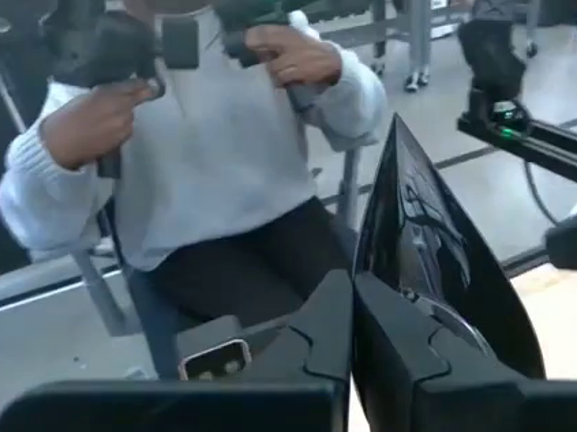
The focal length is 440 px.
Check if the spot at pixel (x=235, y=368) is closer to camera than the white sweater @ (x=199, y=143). Yes.
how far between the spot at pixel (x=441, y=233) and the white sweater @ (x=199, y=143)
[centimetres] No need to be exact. 63 centimetres.
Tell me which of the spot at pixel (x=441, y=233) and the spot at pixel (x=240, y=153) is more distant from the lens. The spot at pixel (x=240, y=153).
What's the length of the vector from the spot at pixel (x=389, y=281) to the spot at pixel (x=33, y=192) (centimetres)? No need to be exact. 55 centimetres.
